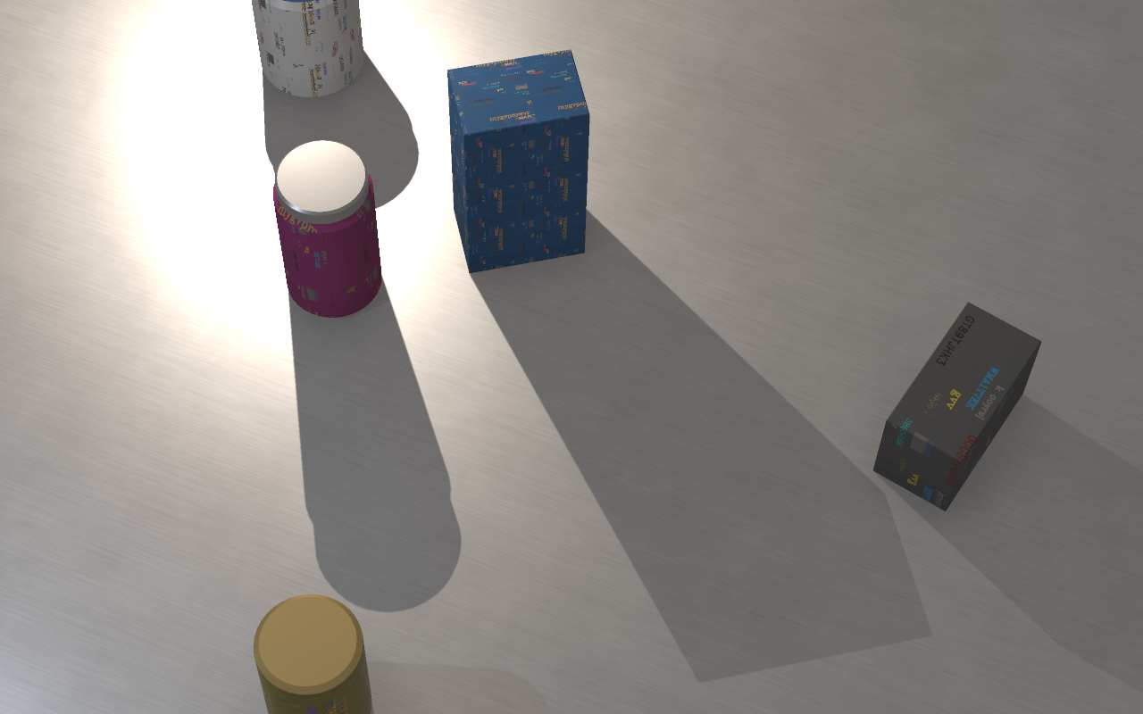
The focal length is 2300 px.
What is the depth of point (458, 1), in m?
1.988
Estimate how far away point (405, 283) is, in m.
1.833
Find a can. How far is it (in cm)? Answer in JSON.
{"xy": [312, 658], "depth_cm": 154.2}
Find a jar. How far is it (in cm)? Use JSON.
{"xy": [328, 228], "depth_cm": 170.8}
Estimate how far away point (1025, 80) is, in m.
1.952
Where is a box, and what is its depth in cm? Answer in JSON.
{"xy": [955, 406], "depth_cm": 169.1}
